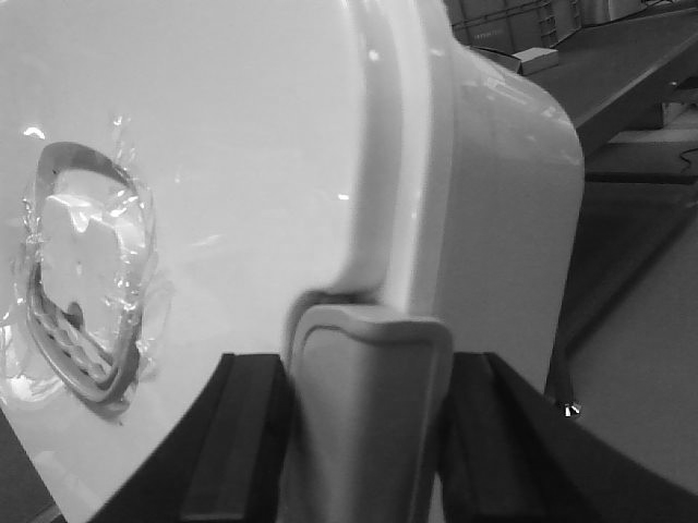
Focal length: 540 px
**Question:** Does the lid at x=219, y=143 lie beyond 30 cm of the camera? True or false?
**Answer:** False.

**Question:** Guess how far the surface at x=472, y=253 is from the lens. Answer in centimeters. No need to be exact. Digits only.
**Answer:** 15

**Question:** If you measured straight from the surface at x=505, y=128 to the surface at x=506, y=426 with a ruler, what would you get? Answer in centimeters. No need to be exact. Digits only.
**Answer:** 9

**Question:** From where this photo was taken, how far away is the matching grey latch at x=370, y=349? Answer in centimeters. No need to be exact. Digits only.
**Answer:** 10

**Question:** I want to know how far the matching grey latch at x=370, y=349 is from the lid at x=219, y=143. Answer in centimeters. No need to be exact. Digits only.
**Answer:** 8

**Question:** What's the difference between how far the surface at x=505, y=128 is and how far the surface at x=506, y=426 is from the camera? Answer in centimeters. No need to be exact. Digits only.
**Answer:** 7

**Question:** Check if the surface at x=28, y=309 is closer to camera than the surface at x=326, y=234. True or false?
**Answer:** False.

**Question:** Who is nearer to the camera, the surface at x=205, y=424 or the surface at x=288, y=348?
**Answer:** surface at x=205, y=424

